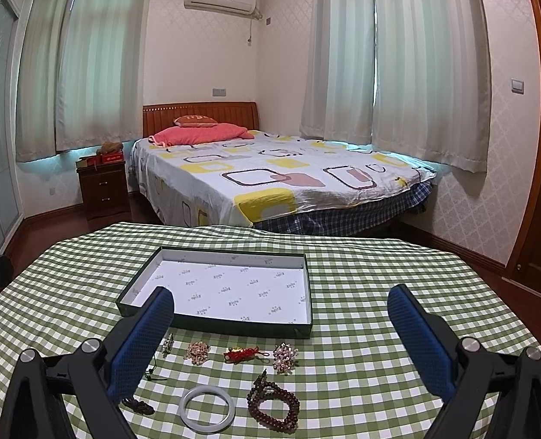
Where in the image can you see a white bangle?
(207, 409)

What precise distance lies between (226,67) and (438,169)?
249.0cm

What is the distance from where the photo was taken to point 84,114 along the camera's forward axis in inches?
73.66

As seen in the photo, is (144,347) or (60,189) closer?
(144,347)

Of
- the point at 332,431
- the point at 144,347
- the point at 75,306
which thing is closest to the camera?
the point at 144,347

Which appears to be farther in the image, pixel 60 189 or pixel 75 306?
pixel 60 189

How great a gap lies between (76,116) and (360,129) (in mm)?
2516

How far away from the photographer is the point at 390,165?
1.510 metres

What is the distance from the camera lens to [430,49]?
1.214 meters

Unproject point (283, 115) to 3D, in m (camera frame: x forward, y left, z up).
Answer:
(2.716, -0.140, 1.127)

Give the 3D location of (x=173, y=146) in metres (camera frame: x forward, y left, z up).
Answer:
(2.065, 0.816, 0.610)

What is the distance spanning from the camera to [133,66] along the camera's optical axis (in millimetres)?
1955

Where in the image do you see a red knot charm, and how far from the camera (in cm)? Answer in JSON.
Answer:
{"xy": [241, 354], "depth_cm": 33.9}

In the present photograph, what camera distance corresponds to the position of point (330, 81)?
6.376 ft

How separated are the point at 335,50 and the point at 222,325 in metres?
2.216

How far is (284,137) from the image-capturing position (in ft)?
8.633

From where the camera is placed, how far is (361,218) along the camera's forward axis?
3.831 feet

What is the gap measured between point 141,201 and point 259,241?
2151 mm

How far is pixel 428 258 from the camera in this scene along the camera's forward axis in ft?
1.953
